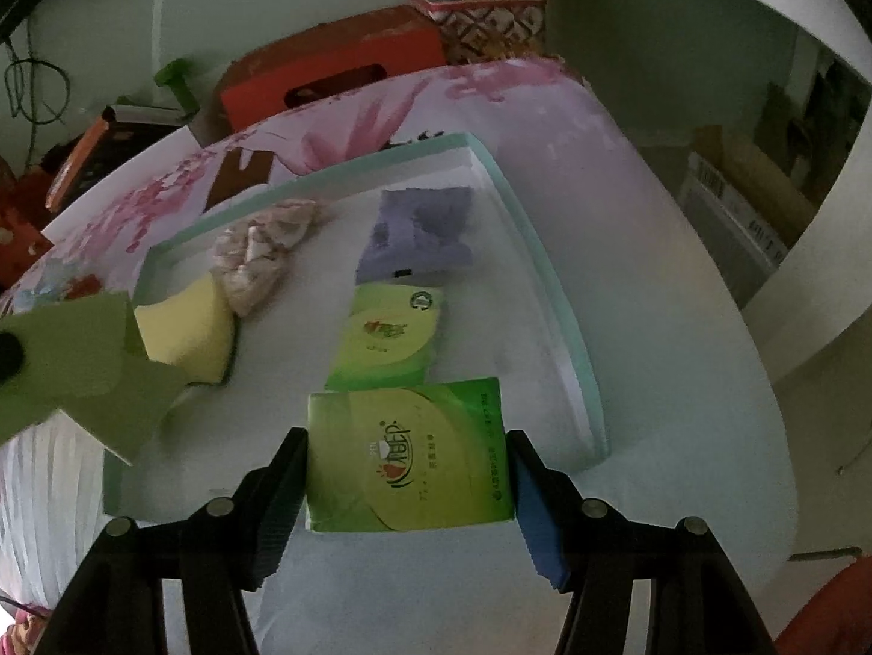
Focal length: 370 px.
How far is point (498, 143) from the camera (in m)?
0.269
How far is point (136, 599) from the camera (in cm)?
4.8
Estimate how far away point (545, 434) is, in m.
0.163
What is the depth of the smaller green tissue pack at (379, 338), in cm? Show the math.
True size ≈ 4.7 cm
Edges: (342, 331), (435, 349)
Apparent size = √((435 − 342)² + (349 − 331)²) = 95 px
Distance from the camera = focal length × true size ÷ apparent size = 370 × 4.7 ÷ 95 = 18.3 cm
